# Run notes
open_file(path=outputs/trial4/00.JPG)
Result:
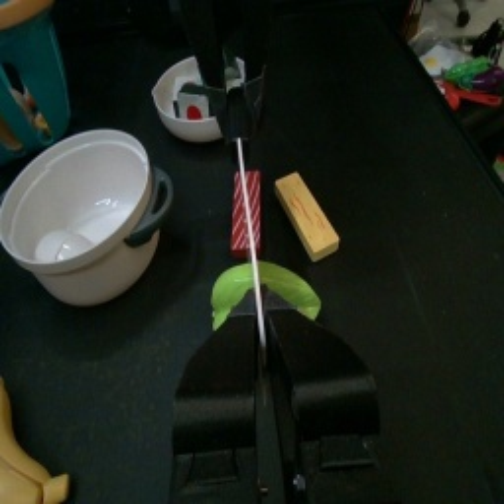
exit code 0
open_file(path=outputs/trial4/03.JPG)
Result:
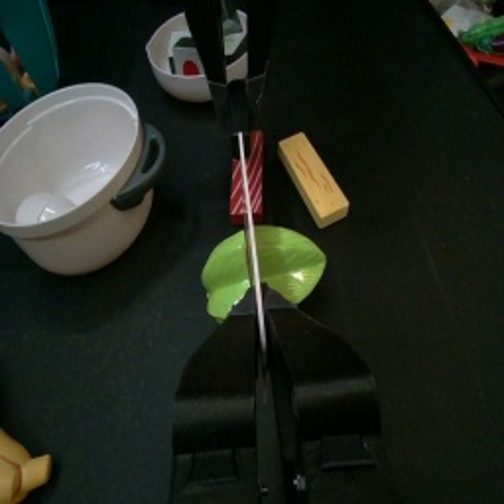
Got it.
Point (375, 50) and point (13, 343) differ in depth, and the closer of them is point (13, 343).
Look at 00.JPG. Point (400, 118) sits 335 mm from the camera.
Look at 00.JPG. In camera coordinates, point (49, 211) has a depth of 270 mm.
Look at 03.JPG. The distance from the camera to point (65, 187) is 263 mm.
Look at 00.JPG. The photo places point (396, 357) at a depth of 209 mm.
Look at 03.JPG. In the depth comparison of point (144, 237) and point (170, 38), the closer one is point (144, 237).
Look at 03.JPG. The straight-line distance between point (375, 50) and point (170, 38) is 226 mm.
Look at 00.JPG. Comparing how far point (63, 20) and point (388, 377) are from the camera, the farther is point (63, 20).
